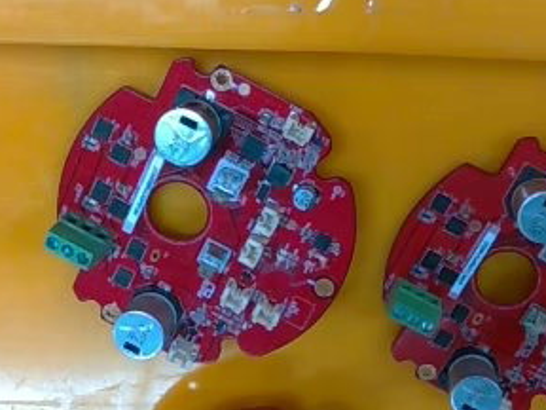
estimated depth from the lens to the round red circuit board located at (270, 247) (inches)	8.9
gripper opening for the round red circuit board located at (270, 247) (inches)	3.5
